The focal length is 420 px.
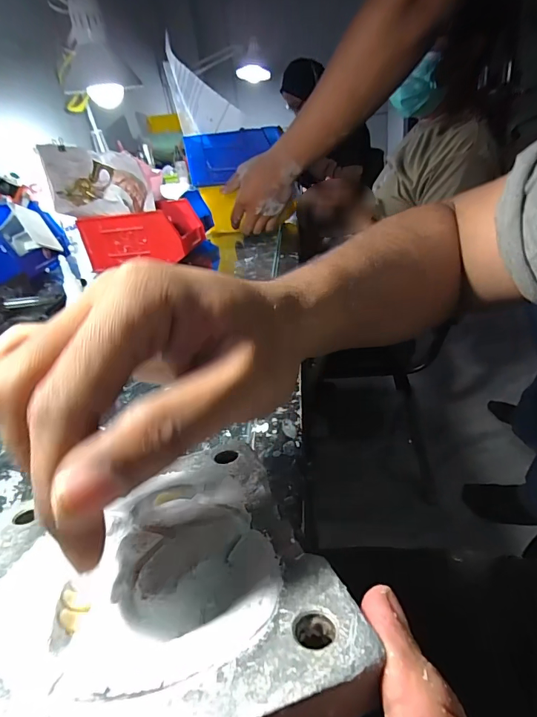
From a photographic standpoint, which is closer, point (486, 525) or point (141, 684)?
point (141, 684)

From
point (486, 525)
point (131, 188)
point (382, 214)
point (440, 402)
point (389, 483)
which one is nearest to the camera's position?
point (131, 188)

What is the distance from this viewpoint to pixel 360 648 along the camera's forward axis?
0.106 metres

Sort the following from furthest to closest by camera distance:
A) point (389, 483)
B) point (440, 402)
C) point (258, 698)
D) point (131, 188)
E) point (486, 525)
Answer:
1. point (440, 402)
2. point (389, 483)
3. point (486, 525)
4. point (131, 188)
5. point (258, 698)

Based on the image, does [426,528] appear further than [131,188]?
Yes

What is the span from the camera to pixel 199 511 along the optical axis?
158 millimetres

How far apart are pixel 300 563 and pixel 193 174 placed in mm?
756

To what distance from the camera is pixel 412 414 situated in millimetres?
1350

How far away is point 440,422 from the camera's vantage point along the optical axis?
4.364ft

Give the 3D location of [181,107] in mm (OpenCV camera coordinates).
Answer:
(-154, -444, 735)

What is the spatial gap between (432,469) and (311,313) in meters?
1.188

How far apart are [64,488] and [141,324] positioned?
0.163 feet

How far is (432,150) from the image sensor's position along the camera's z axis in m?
0.822

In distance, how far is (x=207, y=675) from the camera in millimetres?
105

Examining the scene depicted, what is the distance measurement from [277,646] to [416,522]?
3.573ft

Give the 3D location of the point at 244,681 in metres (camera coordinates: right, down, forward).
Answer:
(-0.006, 0.079, 0.102)

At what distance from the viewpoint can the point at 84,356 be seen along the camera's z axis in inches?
4.64

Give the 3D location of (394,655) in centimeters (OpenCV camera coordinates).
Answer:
(3.2, 7.6, 10.6)

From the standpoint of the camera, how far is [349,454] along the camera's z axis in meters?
1.290

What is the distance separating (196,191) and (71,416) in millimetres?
717

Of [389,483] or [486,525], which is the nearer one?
[486,525]

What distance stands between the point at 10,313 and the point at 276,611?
0.541 metres

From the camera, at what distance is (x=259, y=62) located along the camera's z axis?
6.355ft
